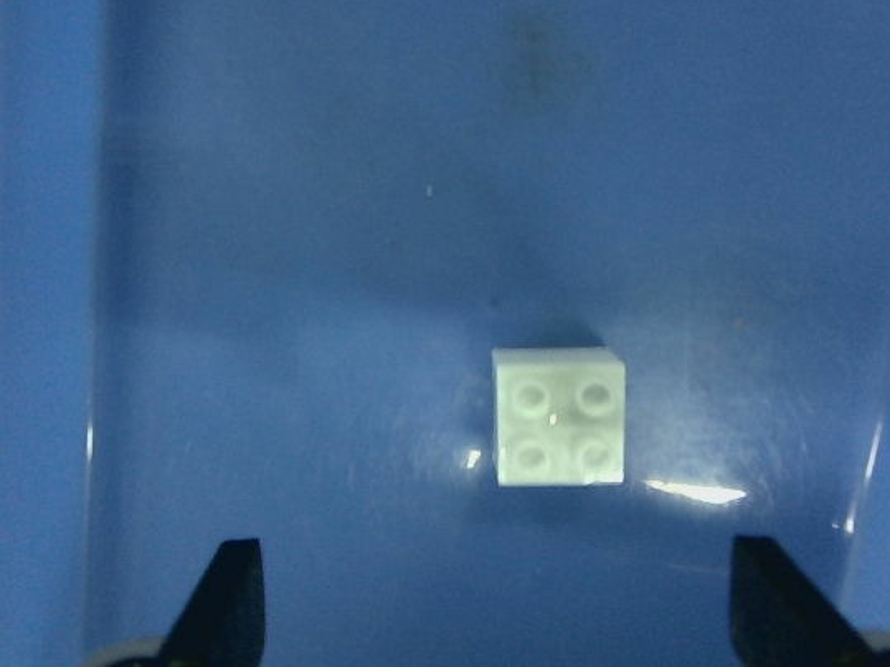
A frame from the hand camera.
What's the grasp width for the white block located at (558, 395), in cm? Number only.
3.3
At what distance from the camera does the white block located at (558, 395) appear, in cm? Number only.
19.8
